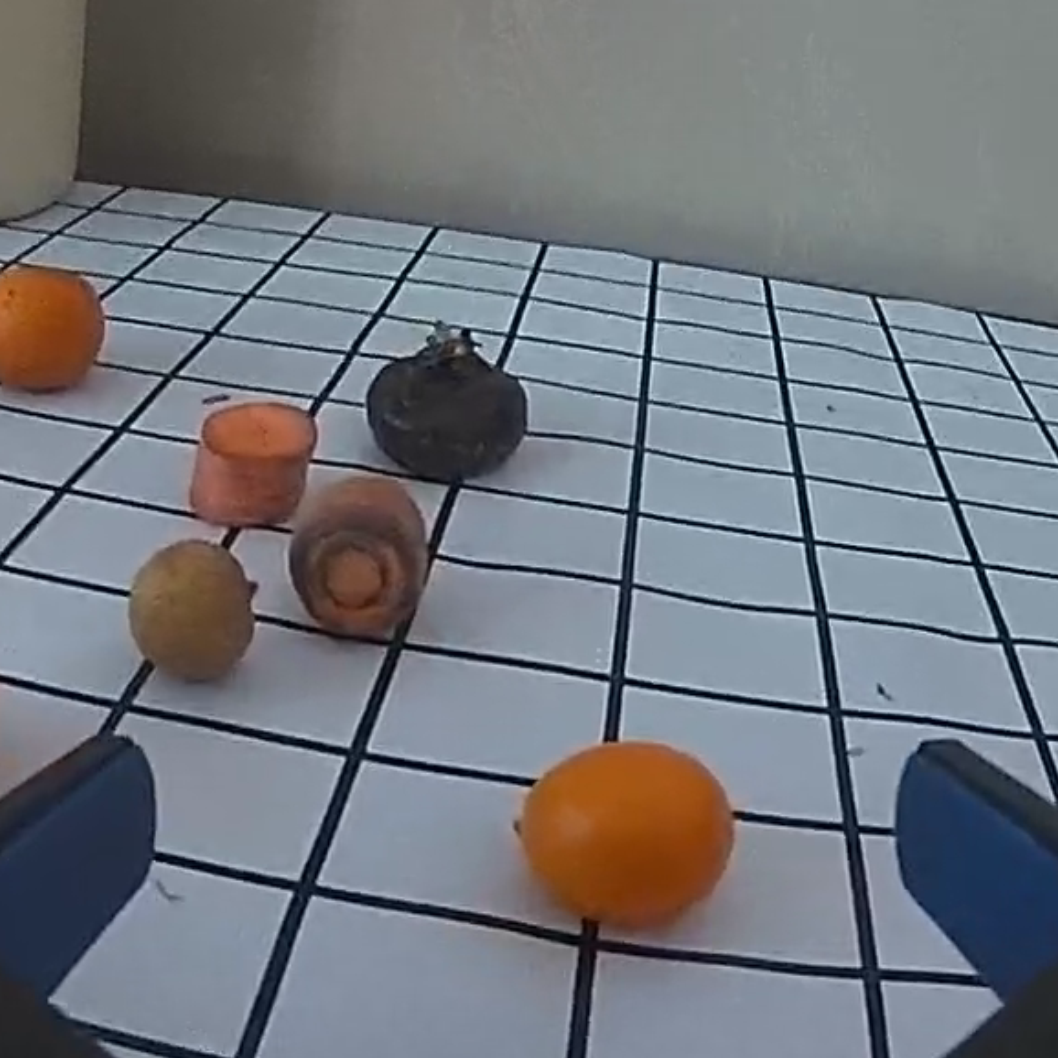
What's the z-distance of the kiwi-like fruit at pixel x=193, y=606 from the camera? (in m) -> 0.254 metres.
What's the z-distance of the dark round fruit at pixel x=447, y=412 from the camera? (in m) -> 0.358 metres.
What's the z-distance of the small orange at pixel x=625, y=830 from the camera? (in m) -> 0.206 metres.
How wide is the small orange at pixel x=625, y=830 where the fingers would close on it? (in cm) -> Just about 3.5 centimetres.
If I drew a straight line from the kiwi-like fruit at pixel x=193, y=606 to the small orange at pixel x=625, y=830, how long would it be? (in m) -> Around 0.097 metres.
